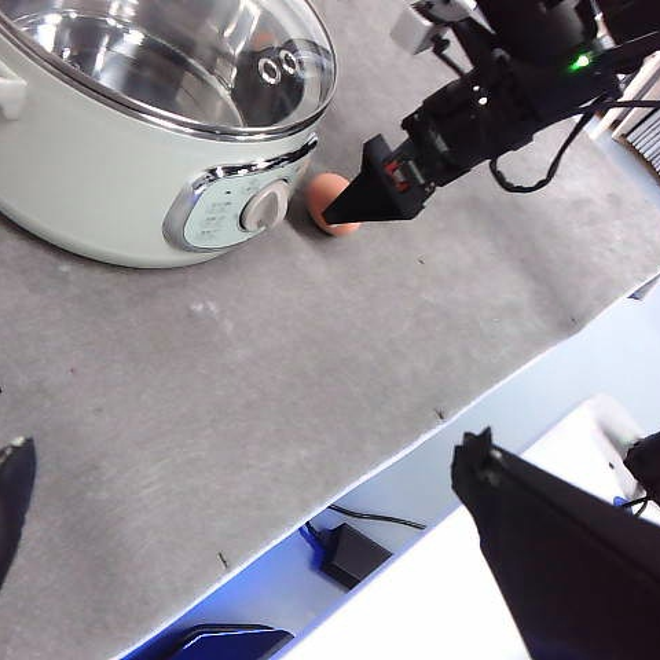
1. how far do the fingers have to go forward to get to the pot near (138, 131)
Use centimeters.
~22.0 cm.
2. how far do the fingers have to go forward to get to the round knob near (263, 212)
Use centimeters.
~28.0 cm.
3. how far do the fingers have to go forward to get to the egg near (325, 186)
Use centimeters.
~42.5 cm.
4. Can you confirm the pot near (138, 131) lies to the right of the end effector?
No.
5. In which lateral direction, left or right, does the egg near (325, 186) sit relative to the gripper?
Right.
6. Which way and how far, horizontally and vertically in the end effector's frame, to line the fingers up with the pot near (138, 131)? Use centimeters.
5.6 cm left, then 5.5 cm up.
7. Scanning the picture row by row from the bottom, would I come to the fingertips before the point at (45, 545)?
No.
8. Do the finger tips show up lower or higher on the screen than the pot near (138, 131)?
Lower.
